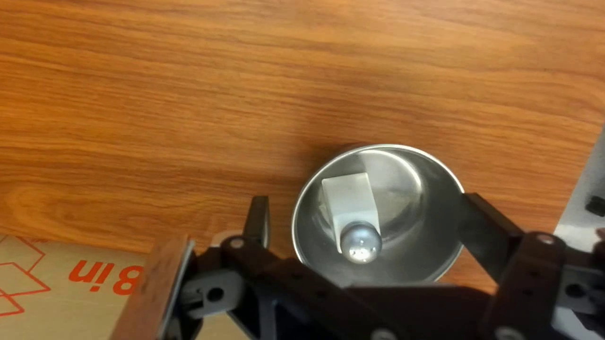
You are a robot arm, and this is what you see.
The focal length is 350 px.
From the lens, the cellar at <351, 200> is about 9.3 inches away.
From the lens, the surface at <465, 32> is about 9.3 inches away.
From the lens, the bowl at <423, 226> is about 10.8 inches away.
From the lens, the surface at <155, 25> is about 9.5 inches away.
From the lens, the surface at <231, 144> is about 10.6 inches away.
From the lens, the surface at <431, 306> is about 3.5 inches away.
